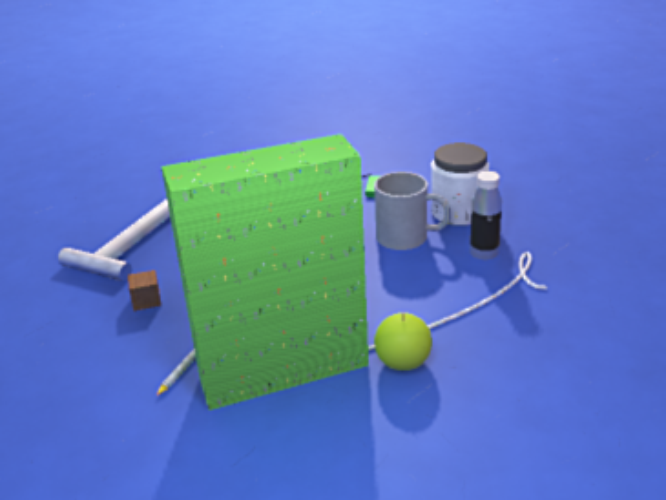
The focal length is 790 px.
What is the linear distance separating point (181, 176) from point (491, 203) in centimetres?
47.8

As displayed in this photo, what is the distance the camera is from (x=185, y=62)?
1.930 m

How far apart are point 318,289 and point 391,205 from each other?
11.75 inches

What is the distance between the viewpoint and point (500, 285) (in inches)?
42.62

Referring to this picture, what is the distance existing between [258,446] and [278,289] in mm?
169

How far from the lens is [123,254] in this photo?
1.205 metres

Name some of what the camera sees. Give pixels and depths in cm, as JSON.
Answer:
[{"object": "hammer", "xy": [115, 249], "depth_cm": 118.1}, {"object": "box", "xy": [272, 265], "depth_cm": 84.1}, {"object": "bottle", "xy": [486, 218], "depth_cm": 110.1}, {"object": "jar", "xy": [457, 179], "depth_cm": 117.3}]

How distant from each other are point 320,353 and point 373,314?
14.2 cm

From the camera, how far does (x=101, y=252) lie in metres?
1.164

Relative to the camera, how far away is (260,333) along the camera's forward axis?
88.1cm

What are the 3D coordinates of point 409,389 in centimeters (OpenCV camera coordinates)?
(8.9, 16.2, 92.1)

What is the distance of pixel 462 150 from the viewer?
3.951 feet

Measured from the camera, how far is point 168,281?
44.76 inches

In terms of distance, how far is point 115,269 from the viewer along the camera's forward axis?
1131 millimetres

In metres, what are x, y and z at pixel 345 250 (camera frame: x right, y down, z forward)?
(0.014, 0.001, 0.863)
